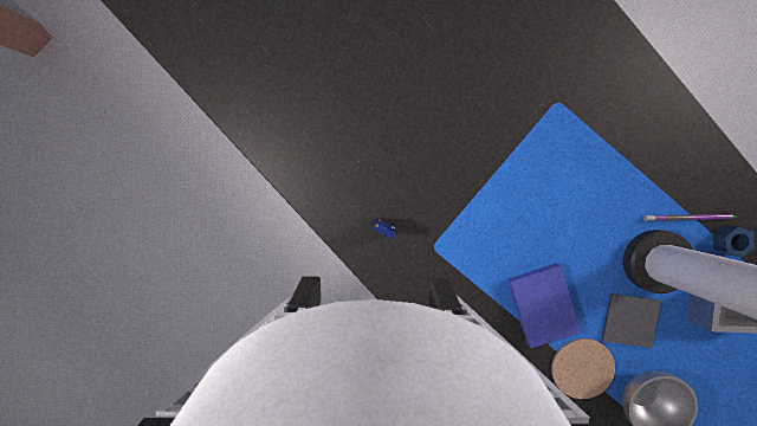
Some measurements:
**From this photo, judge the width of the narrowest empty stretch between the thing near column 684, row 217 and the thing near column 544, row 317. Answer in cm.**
approximately 13.9 cm

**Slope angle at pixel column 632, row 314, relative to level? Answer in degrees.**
approximately 0°

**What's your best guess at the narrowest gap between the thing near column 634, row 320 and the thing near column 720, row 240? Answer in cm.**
approximately 10.5 cm

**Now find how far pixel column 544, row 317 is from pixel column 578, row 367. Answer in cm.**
approximately 10.1 cm

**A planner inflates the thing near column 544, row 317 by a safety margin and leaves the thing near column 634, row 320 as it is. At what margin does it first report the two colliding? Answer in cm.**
approximately 4.1 cm

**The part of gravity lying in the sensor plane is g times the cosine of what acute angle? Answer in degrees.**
approximately 85°

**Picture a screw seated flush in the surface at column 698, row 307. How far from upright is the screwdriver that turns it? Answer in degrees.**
approximately 90°

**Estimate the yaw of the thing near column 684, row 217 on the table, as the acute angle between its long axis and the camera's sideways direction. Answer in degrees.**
approximately 1°

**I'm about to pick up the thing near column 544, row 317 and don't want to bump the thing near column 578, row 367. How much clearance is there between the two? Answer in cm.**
approximately 1.7 cm

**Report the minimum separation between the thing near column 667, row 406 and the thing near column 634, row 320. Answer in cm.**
approximately 3.2 cm

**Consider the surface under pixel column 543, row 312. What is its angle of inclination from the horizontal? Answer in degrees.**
approximately 0°

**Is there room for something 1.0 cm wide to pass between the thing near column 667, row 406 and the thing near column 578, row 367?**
yes

